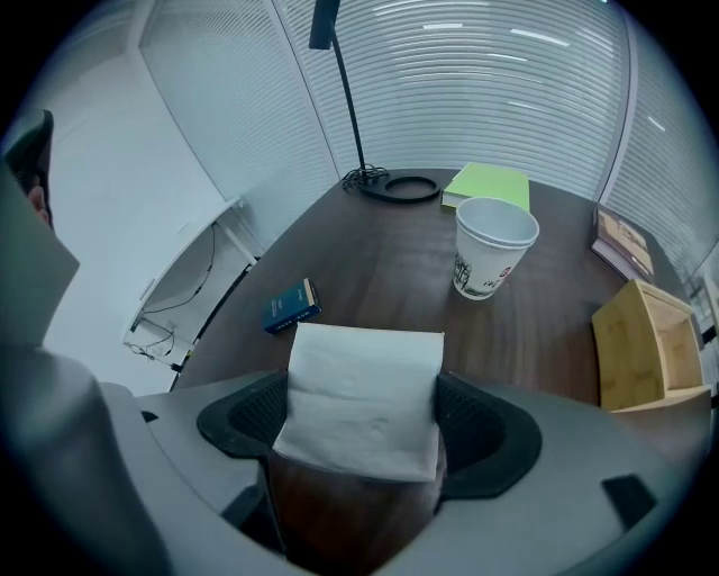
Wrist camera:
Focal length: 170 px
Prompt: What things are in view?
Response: A gripper holding something white, a dark table, a small blue box, a paper cup, a lamp, books and a wooden box are in view.

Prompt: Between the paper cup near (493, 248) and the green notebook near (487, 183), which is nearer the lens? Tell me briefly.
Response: That's the paper cup.

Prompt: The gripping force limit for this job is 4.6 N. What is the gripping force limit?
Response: The gripping force limit is 4.6 N.

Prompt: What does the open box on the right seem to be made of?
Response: Light-coloured wood, perhaps bamboo.

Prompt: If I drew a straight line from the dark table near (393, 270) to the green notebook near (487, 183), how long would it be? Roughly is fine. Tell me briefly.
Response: Best guess: 29 centimeters.

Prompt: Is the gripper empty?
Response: No, it's holding something white.

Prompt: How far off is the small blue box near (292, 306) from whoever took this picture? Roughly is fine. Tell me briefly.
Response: Looks like 21 centimeters.

